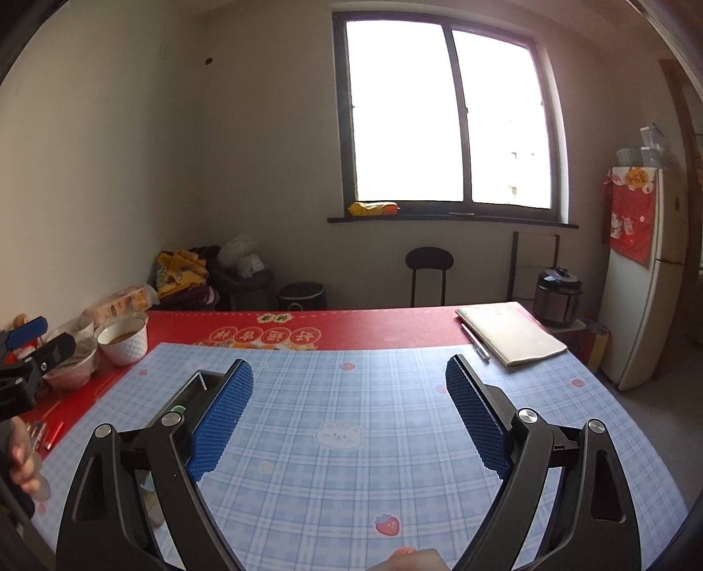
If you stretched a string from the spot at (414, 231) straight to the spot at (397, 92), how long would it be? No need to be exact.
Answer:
About 0.8 meters
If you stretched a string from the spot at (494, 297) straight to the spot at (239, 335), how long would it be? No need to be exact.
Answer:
About 1.4 meters
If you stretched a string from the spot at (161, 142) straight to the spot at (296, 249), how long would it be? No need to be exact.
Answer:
About 0.9 meters
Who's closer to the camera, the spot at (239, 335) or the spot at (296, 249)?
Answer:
The spot at (239, 335)
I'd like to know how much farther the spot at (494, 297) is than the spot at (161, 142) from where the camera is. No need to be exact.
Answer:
About 0.5 meters
